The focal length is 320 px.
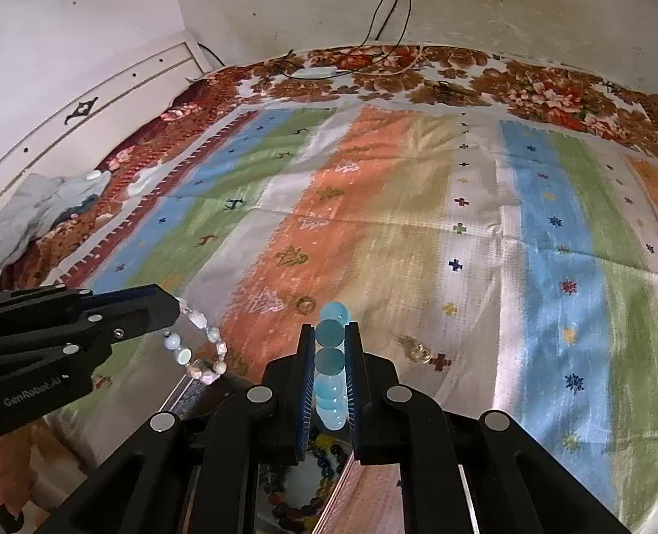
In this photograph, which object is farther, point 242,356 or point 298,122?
point 298,122

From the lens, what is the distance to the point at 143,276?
0.39 metres

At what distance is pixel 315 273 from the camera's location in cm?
35.5

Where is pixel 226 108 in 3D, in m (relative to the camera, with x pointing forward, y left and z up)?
(0.819, 0.309, 0.472)

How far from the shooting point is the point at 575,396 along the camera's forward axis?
203mm

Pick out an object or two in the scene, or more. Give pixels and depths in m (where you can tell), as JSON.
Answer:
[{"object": "pale mixed-stone bracelet", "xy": [203, 345]}, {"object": "light-blue round-bead bracelet", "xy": [331, 360]}, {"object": "striped bedspread", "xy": [489, 243], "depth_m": 0.338}, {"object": "open metal tin", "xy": [315, 498], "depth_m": 0.190}]

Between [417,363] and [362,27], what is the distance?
1.05 meters

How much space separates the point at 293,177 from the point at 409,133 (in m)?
0.24

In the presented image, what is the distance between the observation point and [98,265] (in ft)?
1.42

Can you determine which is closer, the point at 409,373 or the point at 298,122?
the point at 409,373

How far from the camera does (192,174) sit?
58.1 cm

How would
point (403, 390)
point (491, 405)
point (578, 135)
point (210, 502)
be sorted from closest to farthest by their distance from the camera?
point (210, 502) → point (403, 390) → point (491, 405) → point (578, 135)

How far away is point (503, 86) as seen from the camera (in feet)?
2.13

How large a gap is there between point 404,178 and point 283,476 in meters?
0.42

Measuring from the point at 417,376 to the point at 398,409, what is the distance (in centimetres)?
20.2

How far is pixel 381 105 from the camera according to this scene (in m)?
0.66

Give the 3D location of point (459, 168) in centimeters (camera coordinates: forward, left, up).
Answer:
(45.1, -20.5, 15.5)

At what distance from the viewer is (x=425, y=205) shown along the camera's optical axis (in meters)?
0.40
